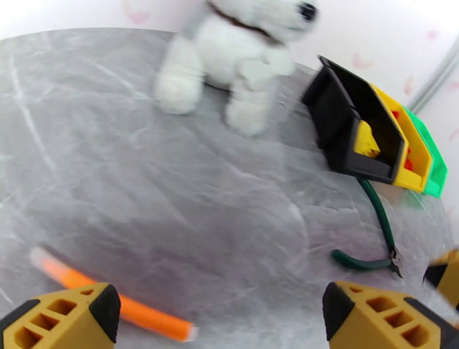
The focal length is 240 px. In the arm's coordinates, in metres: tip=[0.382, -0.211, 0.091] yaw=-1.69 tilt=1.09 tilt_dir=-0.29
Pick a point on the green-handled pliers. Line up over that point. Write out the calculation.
Green-handled pliers: at (346, 260)
Where the gripper would land: (189, 307)
Offset right in the image ~ 0.157 m
Offset up in the image ~ 0.039 m
Image right, in the arm's axes = (cos(yaw), sin(yaw)) = (cos(-1.69), sin(-1.69)) = (-0.119, -0.993)
Image up, in the arm's axes = (-sin(yaw), cos(yaw)) = (0.993, -0.119)
Move = offset right * image right + offset up * image up = 0.157 * (-0.119, -0.993) + 0.039 * (0.993, -0.119) = (0.020, -0.161) m
New position = tip + move = (0.382, -0.211) + (0.020, -0.161) = (0.402, -0.372) m
Length of the move = sqrt(0.020**2 + (-0.161)**2) = 0.162 m
Lined up already (within 0.02 m)? 0.162 >= 0.02, so no
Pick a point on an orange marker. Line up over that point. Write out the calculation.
Orange marker: at (175, 329)
Where the gripper would land: (189, 307)
Offset right in the image ~ -0.012 m
Offset up in the image ~ -0.018 m
Image right, in the arm's axes = (cos(yaw), sin(yaw)) = (cos(-1.69), sin(-1.69)) = (-0.119, -0.993)
Image up, in the arm's axes = (-sin(yaw), cos(yaw)) = (0.993, -0.119)
Move = offset right * image right + offset up * image up = -0.012 * (-0.119, -0.993) + (-0.018) * (0.993, -0.119) = (-0.016, 0.014) m
New position = tip + move = (0.382, -0.211) + (-0.016, 0.014) = (0.366, -0.197) m
Length of the move = sqrt((-0.016)**2 + 0.014**2) = 0.021 m
Lined up already (within 0.02 m)? 0.021 >= 0.02, so no
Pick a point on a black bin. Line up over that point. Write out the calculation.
Black bin: at (340, 100)
Where the gripper would land: (189, 307)
Offset right in the image ~ 0.157 m
Offset up in the image ~ 0.219 m
Image right, in the arm's axes = (cos(yaw), sin(yaw)) = (cos(-1.69), sin(-1.69)) = (-0.119, -0.993)
Image up, in the arm's axes = (-sin(yaw), cos(yaw)) = (0.993, -0.119)
Move = offset right * image right + offset up * image up = 0.157 * (-0.119, -0.993) + 0.219 * (0.993, -0.119) = (0.199, -0.182) m
New position = tip + move = (0.382, -0.211) + (0.199, -0.182) = (0.581, -0.393) m
Length of the move = sqrt(0.199**2 + (-0.182)**2) = 0.270 m
Lined up already (within 0.02 m)? 0.270 >= 0.02, so no
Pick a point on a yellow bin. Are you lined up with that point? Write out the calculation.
Yellow bin: at (413, 179)
Where the gripper would land: (189, 307)
Offset right in the image ~ 0.342 m
Offset up in the image ~ 0.156 m
Image right, in the arm's axes = (cos(yaw), sin(yaw)) = (cos(-1.69), sin(-1.69)) = (-0.119, -0.993)
Image up, in the arm's axes = (-sin(yaw), cos(yaw)) = (0.993, -0.119)
Move = offset right * image right + offset up * image up = 0.342 * (-0.119, -0.993) + 0.156 * (0.993, -0.119) = (0.114, -0.358) m
New position = tip + move = (0.382, -0.211) + (0.114, -0.358) = (0.496, -0.569) m
Length of the move = sqrt(0.114**2 + (-0.358)**2) = 0.376 m
Lined up (within 0.02 m)? 0.376 >= 0.02, so no
